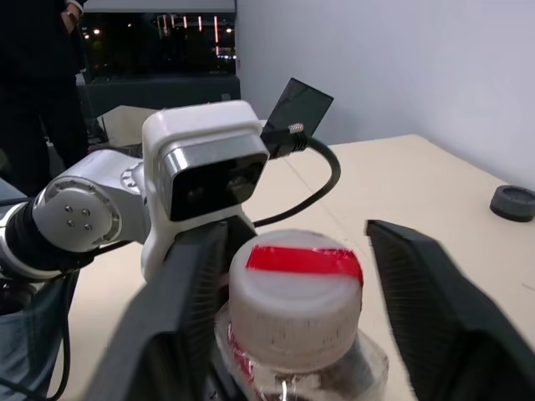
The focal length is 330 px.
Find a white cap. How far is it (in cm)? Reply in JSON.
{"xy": [294, 321], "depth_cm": 7.8}
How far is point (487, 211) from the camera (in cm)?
53.7
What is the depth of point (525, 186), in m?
0.59
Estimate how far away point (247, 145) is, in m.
0.12
